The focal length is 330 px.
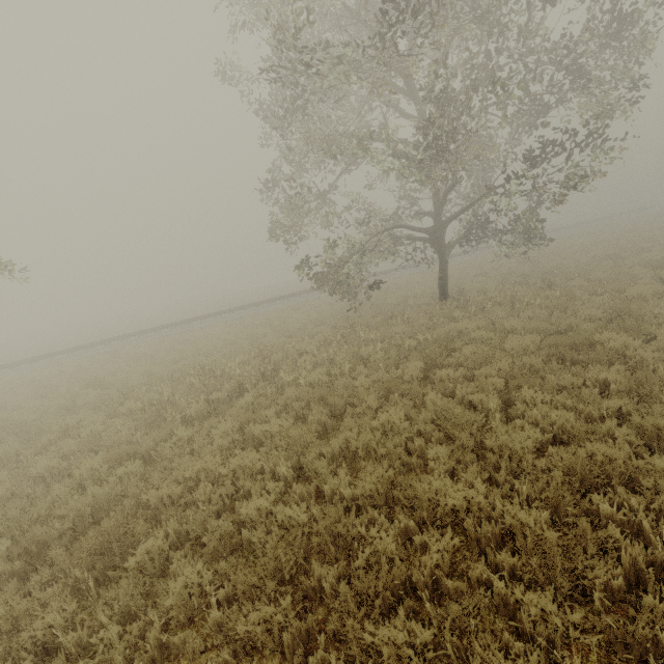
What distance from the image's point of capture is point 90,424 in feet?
29.6

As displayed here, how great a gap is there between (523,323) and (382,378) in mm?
5074

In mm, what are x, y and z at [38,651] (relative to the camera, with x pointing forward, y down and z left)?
(3695, 3551, 3262)

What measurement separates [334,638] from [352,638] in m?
0.48

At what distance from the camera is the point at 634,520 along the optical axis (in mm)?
3848

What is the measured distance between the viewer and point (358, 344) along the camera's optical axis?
1105cm

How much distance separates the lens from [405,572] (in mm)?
3592

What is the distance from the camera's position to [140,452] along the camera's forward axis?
746 cm

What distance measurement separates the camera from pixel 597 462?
439cm

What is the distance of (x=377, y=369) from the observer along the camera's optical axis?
946 centimetres

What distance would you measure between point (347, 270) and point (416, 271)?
725 inches

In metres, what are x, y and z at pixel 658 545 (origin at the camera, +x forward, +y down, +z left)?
(3.48, 2.24, -3.42)

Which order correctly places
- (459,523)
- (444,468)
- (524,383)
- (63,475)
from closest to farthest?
(459,523) → (444,468) → (524,383) → (63,475)

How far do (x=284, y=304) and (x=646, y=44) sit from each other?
2179cm

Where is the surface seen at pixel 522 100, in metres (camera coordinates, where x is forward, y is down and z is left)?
(12.06, -8.42, -6.92)

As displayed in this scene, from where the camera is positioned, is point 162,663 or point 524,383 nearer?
point 162,663

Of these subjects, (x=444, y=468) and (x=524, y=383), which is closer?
(x=444, y=468)

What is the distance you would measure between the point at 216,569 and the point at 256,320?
18613 millimetres

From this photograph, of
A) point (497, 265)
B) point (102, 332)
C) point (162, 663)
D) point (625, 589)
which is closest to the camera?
point (625, 589)

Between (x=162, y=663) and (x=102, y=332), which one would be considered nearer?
(x=162, y=663)

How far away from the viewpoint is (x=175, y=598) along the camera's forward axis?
12.2 feet
